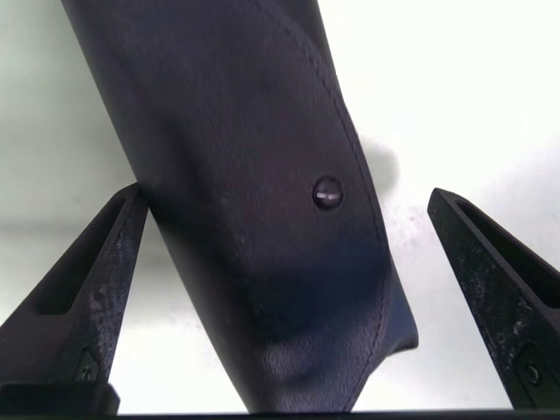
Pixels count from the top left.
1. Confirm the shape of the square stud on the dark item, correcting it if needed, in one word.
Round
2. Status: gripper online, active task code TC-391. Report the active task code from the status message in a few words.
Task code TC-391
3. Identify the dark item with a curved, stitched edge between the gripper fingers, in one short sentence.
It looks like a dark leather case or pouch.
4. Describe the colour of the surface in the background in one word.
White
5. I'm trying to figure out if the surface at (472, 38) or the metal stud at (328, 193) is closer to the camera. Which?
The metal stud at (328, 193)
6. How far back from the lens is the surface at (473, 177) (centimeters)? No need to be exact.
15 cm
